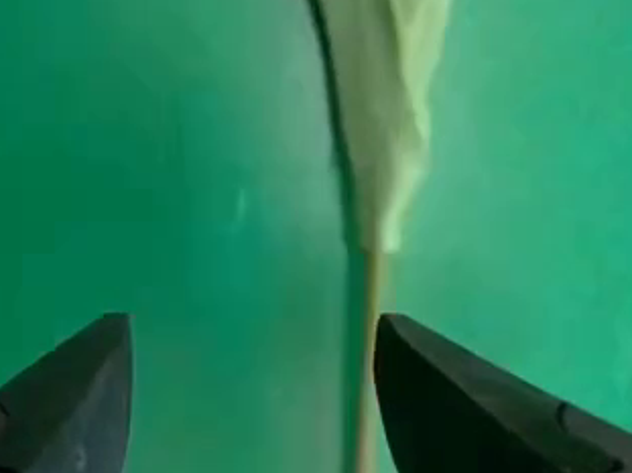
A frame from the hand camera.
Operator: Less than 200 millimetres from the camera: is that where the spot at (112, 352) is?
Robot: yes
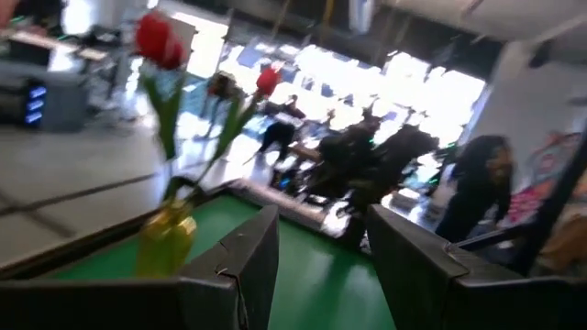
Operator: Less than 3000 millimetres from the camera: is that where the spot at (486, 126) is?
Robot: no
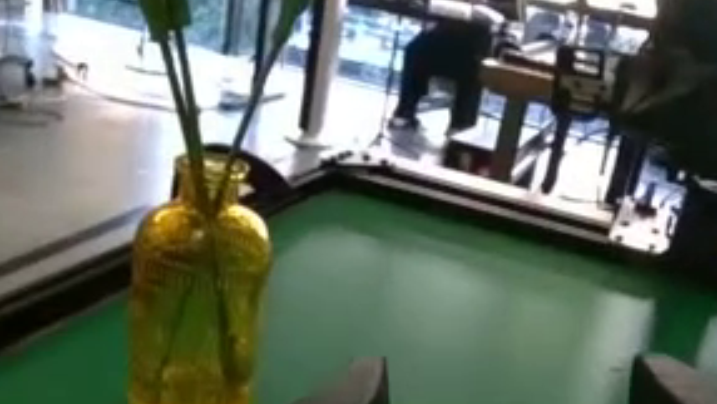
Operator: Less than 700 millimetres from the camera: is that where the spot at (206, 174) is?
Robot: yes
